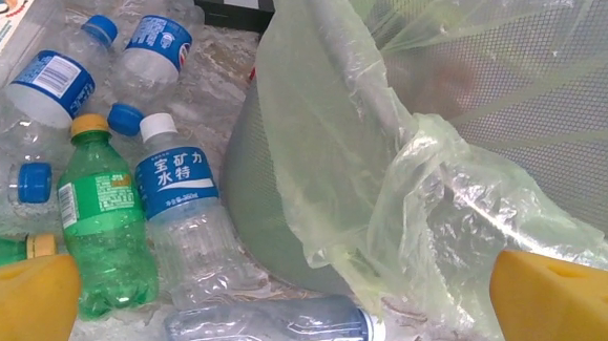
Suppose someone nudged the blue cap @ (x=35, y=176) farther from the gripper. In the camera's view, would it shift right or left? left
Would a rule saying the gripper must be to the right of the blue cap @ (x=35, y=176), in the camera's view, be satisfied? yes
